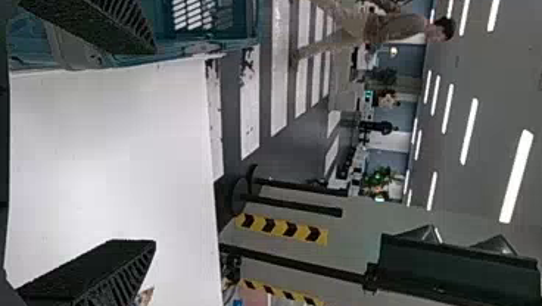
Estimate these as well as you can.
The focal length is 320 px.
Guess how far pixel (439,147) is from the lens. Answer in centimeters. About 819.5 centimeters.
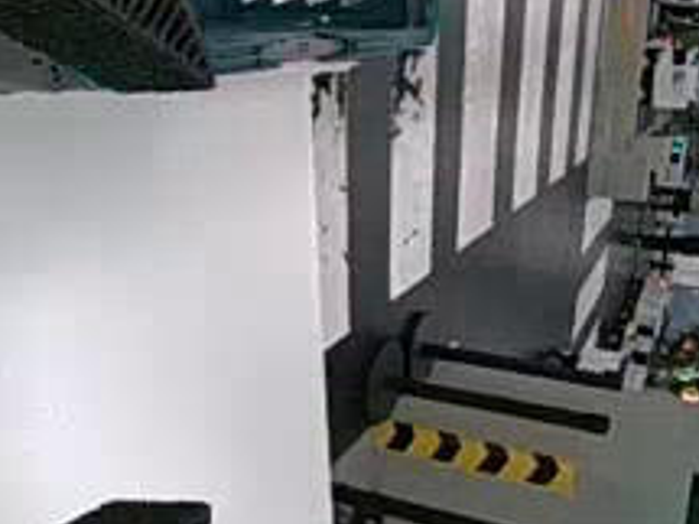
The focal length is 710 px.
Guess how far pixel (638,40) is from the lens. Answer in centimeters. About 711.8 centimeters.
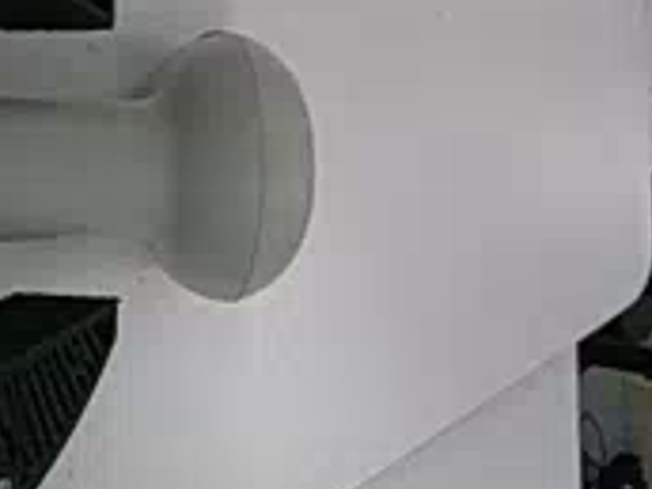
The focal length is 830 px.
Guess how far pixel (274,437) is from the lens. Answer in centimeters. About 30.0 centimeters.
